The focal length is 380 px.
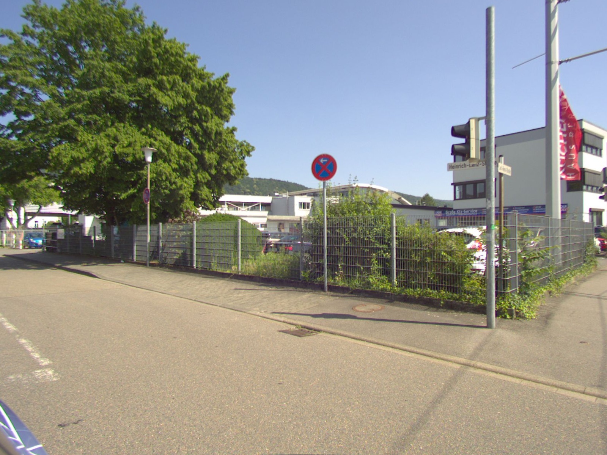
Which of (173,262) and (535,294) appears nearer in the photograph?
(535,294)

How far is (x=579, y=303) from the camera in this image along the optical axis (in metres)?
6.95

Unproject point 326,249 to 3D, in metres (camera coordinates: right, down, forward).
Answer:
(0.53, 0.49, 8.70)

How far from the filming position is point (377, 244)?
317 inches

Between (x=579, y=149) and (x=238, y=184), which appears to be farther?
(x=238, y=184)

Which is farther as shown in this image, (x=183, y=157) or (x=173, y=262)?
(x=183, y=157)

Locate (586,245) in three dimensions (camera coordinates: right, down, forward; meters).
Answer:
(8.69, 0.54, 11.60)

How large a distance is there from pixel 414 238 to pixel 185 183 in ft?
38.4

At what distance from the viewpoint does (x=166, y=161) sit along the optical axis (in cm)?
1663

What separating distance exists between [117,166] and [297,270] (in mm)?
11706

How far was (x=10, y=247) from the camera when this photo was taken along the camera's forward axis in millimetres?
35794

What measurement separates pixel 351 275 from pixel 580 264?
7072 mm

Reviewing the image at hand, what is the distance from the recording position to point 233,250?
12418mm

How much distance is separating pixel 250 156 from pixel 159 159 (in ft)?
15.9

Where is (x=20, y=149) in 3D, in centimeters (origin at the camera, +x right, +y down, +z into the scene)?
(-1080, -289, 1443)

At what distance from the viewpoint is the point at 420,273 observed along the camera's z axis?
7.66 meters

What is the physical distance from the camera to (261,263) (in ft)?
33.7

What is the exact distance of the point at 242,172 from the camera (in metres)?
19.9

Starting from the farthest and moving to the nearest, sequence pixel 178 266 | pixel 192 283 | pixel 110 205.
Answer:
pixel 110 205, pixel 178 266, pixel 192 283

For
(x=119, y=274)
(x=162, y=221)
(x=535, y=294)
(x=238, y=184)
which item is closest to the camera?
(x=535, y=294)

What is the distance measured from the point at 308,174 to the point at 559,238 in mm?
5808

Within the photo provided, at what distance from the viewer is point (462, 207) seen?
4299 centimetres

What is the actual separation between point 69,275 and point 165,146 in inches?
240
